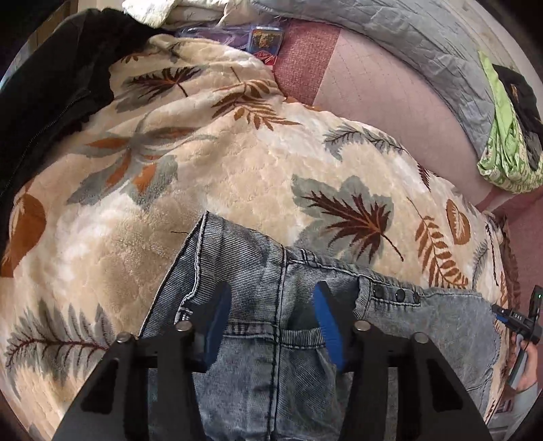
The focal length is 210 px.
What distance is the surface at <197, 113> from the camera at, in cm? roughly 21.0 cm
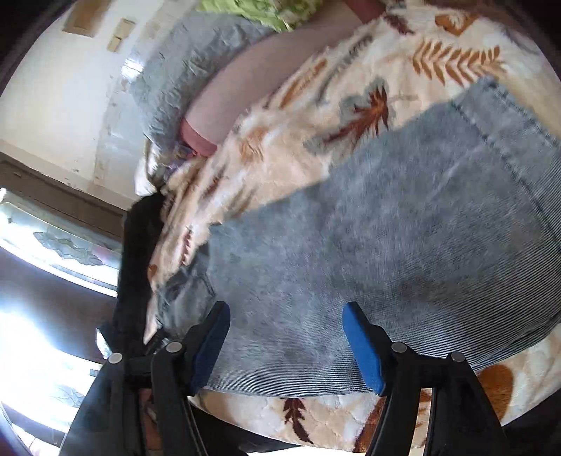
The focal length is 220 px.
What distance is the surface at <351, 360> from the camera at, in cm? roughly 12.0 cm
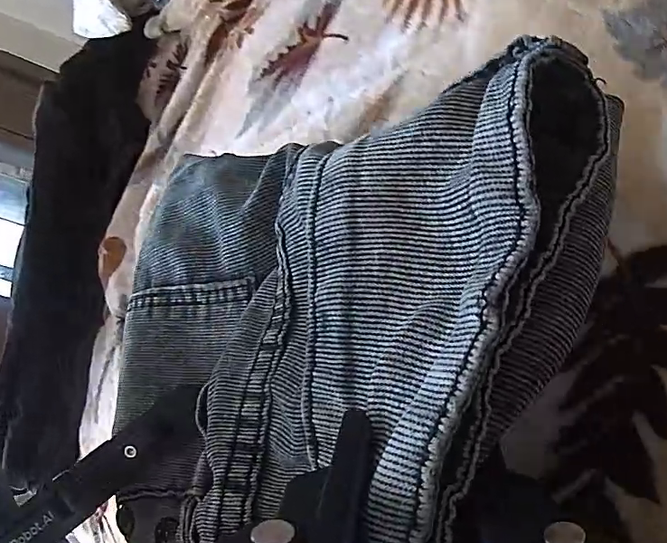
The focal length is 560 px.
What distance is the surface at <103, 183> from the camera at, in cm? roughly 73.1 cm
